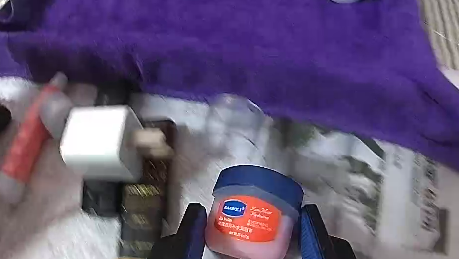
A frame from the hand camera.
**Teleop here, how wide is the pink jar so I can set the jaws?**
0.032 m

